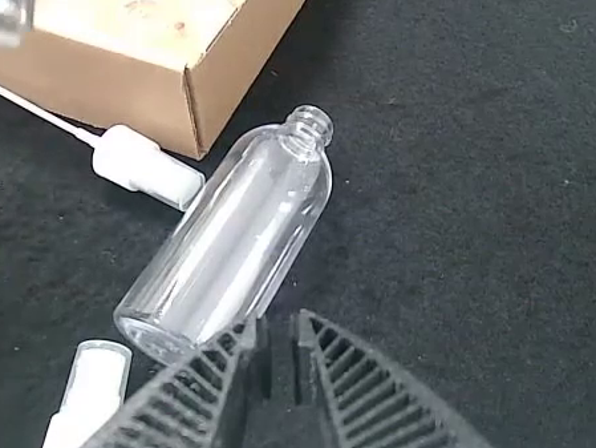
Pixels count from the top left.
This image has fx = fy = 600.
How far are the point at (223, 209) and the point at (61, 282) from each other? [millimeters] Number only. 72
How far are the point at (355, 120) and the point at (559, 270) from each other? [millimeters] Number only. 105
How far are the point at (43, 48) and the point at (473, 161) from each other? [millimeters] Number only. 180
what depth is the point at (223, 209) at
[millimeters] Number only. 201
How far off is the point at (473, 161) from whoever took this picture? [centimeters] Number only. 25.3
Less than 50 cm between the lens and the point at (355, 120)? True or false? true
